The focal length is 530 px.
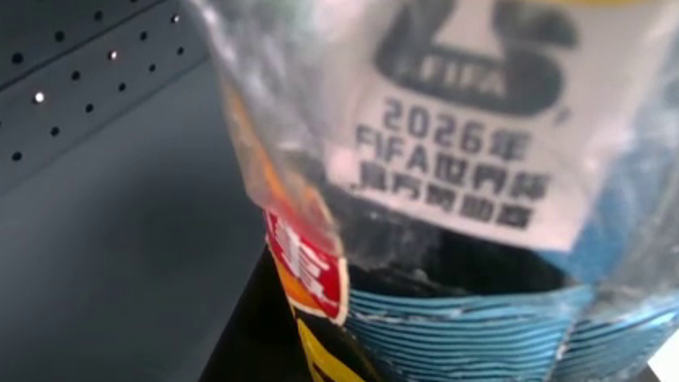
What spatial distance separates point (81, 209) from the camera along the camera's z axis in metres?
0.30

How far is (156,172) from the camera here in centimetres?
32.2

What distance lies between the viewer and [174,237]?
0.963 feet

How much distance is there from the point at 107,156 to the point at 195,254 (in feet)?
0.31

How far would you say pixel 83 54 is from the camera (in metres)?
0.31

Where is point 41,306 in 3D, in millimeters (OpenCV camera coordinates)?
(-145, 57, 259)

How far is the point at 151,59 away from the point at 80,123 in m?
0.06

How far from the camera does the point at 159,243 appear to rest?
0.29 metres

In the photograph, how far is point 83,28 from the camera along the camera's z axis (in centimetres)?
30.1

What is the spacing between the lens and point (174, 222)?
29.9cm

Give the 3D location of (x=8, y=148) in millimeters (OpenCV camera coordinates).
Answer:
(-179, -23, 293)

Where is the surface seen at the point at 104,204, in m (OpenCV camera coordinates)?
(-0.133, 0.008, 0.303)

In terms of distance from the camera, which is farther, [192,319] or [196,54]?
[196,54]

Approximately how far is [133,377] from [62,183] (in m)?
0.13

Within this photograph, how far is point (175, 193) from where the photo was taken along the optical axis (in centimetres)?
31.3

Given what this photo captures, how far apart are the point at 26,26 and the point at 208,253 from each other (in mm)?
146

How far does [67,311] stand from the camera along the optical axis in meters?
0.26

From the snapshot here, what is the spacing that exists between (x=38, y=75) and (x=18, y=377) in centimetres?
15.7

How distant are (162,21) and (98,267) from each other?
0.536ft

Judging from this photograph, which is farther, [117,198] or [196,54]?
[196,54]
